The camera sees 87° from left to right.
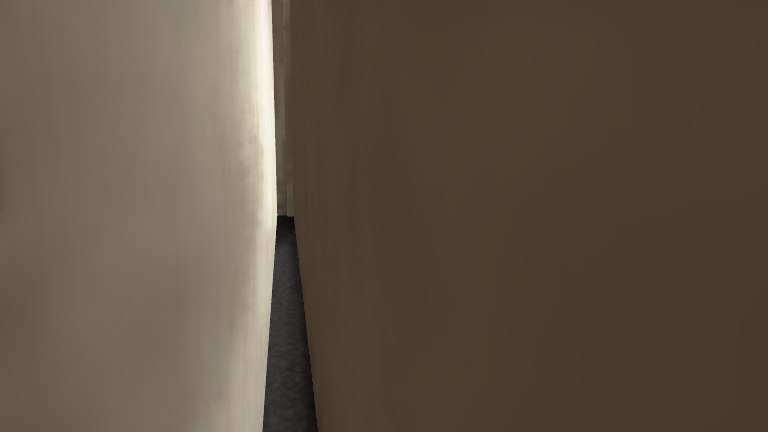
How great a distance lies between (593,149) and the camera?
0.170 metres

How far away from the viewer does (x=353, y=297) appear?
0.795 metres

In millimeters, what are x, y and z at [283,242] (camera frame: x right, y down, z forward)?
(-1202, 317, 4876)

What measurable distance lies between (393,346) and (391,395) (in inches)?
2.70

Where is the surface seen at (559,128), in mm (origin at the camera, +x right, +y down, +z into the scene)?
(82, -41, 191)

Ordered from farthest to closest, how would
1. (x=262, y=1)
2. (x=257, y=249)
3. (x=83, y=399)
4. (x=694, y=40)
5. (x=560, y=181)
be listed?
(x=262, y=1) > (x=257, y=249) > (x=83, y=399) > (x=560, y=181) > (x=694, y=40)

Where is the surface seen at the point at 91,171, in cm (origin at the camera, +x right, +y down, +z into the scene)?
(-19.4, -3.0, 27.1)

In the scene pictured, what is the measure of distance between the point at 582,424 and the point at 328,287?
44.40 inches

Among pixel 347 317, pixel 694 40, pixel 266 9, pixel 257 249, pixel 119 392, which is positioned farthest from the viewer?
pixel 266 9

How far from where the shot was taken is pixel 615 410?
162mm

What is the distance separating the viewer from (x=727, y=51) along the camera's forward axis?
118 millimetres

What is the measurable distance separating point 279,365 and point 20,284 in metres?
2.395

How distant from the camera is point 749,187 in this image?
113 millimetres

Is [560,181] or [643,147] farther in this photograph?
[560,181]

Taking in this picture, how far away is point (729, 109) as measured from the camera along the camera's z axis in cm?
11.8

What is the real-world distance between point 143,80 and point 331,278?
862mm

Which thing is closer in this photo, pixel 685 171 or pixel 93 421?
pixel 685 171

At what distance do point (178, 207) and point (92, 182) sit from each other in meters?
0.224

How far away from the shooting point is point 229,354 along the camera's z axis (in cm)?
88.5

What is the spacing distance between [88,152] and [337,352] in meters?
0.903

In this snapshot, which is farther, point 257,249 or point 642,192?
point 257,249

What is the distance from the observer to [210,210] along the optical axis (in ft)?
2.289

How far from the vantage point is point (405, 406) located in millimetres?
455
